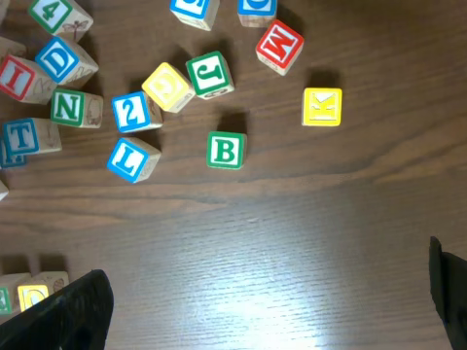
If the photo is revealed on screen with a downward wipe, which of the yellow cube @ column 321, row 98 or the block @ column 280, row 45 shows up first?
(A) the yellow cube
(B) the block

B

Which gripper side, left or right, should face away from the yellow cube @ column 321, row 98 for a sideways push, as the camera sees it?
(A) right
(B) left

B

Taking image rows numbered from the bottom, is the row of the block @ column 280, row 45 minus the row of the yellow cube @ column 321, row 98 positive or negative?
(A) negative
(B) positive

B

